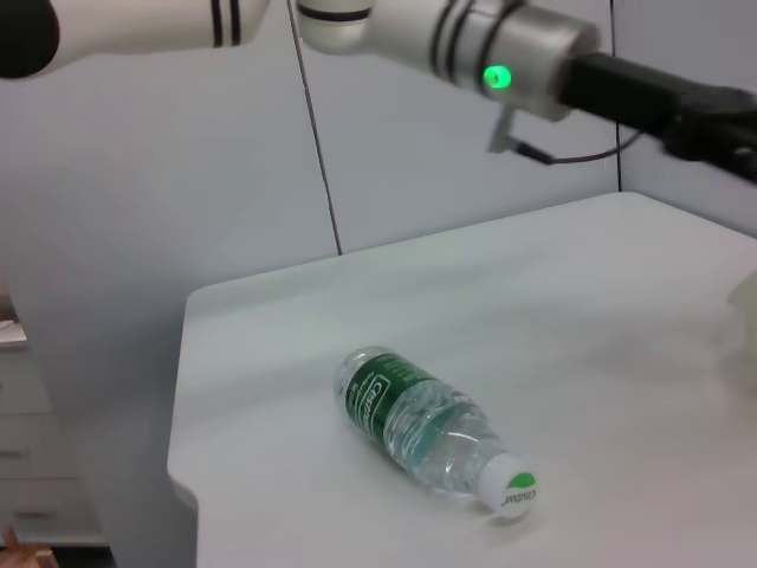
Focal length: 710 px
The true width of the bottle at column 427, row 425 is 6.0 centimetres.
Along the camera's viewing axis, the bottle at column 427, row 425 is 44.0 centimetres out.
